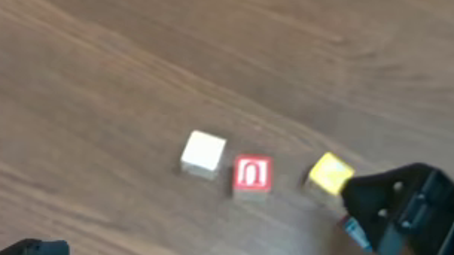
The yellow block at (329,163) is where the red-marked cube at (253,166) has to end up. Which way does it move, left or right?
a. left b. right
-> b
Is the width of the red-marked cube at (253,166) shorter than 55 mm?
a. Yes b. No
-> a
